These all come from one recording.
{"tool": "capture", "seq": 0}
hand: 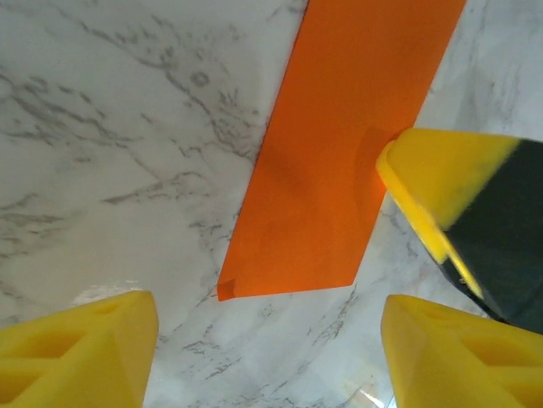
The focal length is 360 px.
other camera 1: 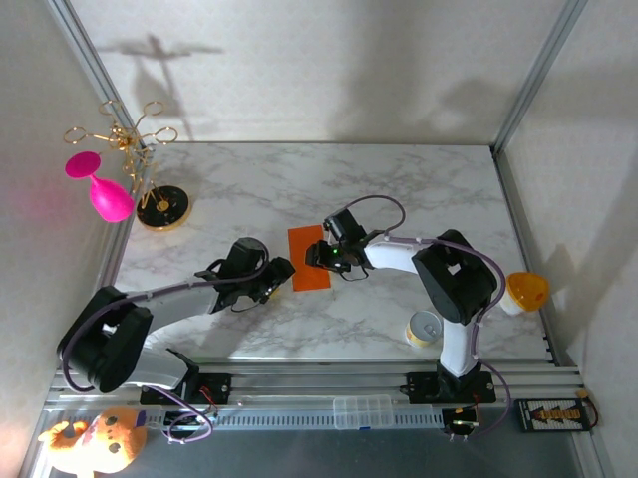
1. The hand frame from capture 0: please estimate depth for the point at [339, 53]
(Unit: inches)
5.2 inches
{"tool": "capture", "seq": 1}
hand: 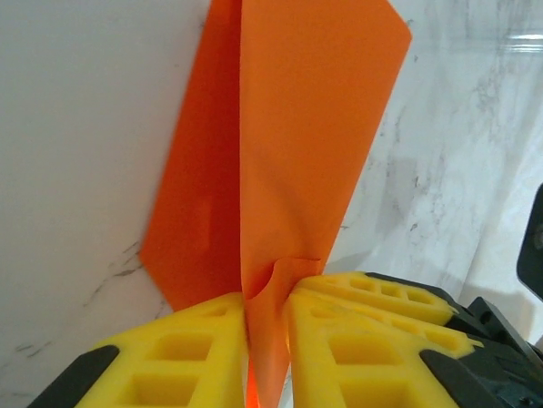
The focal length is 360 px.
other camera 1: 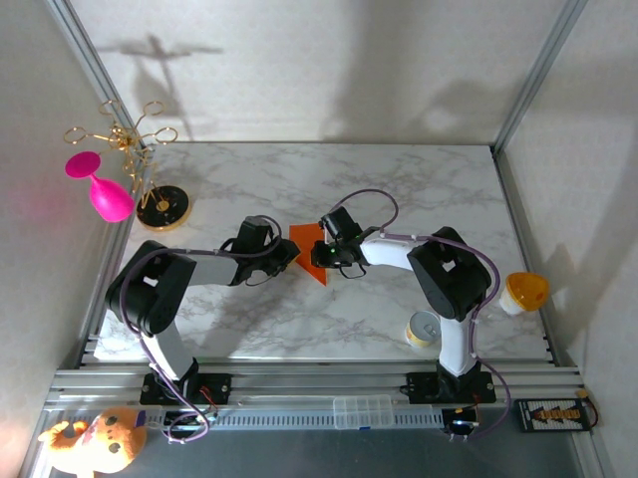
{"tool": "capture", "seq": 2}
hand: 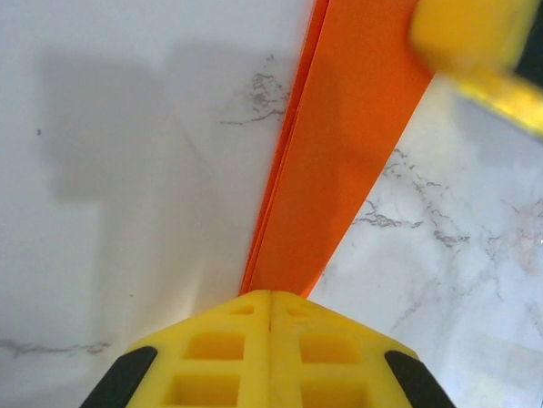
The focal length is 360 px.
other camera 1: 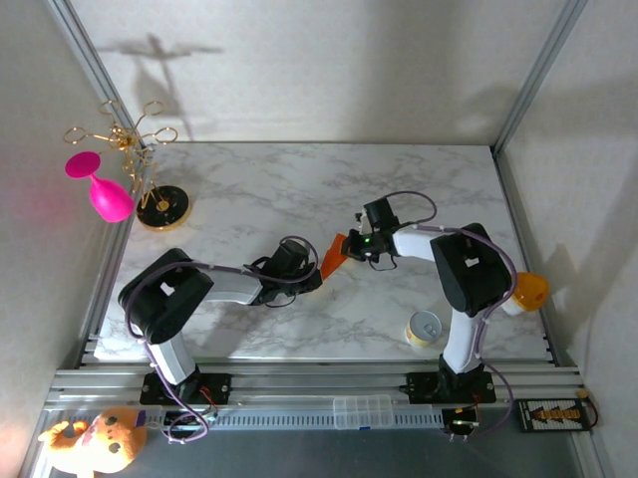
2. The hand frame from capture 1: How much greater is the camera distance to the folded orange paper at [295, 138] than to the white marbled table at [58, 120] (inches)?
2.2 inches
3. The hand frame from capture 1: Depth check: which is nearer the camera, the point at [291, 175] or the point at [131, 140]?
The point at [131, 140]
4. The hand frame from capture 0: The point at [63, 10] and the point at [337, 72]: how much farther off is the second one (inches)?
2.5 inches
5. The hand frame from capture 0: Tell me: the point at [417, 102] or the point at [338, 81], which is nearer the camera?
The point at [338, 81]
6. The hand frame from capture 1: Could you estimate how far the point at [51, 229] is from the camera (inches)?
2.7 inches
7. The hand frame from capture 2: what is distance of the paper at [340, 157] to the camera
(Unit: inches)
4.2 inches
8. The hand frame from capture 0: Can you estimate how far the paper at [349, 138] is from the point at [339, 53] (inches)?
1.4 inches
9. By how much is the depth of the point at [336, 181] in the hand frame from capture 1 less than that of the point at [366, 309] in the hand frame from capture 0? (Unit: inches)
3.2 inches
